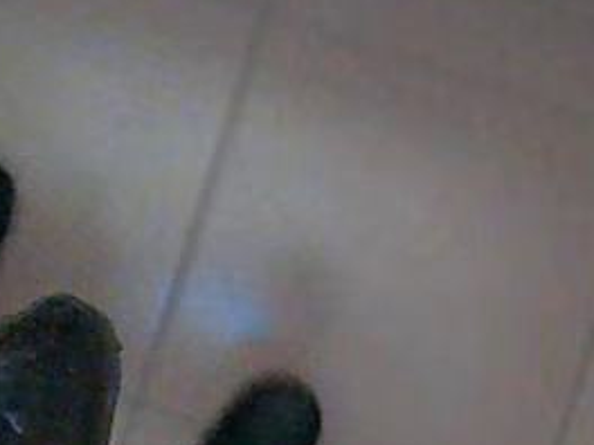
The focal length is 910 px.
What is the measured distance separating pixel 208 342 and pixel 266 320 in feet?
0.148

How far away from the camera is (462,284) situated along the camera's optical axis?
64.8cm

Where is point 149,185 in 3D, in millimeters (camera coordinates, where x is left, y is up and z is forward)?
(105, 26, 654)

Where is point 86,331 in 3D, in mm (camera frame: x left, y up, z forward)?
(22, -11, 93)

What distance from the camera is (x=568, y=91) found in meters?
0.654

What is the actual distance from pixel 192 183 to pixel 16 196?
126mm

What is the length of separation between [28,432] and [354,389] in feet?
1.921

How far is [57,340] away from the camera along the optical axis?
3.38 inches

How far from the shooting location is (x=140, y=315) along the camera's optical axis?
0.651 m

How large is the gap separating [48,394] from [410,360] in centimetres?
58.2

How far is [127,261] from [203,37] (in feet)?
0.558

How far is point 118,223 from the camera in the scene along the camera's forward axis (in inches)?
25.75

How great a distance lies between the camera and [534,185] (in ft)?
2.137

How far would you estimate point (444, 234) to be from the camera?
650 mm

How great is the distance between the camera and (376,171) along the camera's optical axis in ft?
2.139

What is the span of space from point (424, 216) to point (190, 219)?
168 mm

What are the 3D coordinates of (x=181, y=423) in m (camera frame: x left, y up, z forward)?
(0.083, -0.146, 0.646)

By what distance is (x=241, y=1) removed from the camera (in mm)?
658
